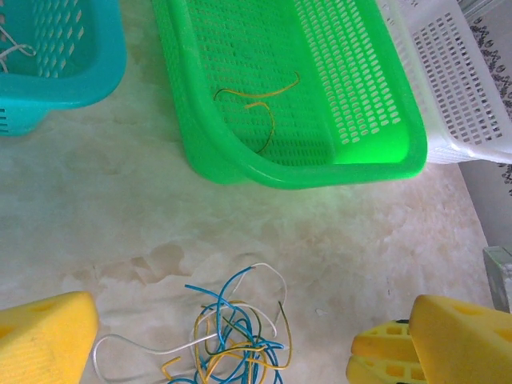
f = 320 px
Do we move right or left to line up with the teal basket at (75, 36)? Going by the photo, left.
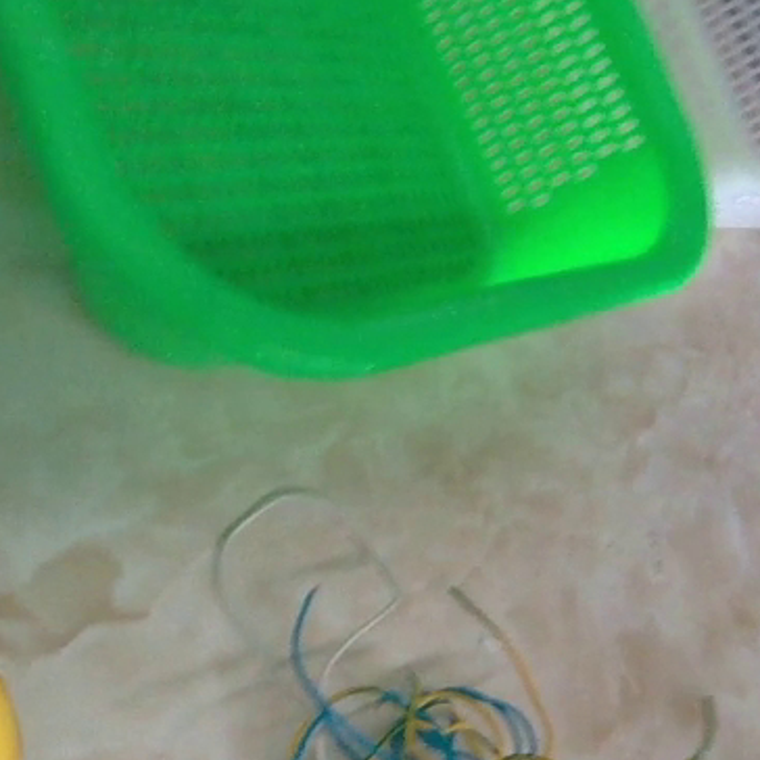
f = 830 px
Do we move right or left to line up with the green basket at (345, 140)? Going by the photo, left.
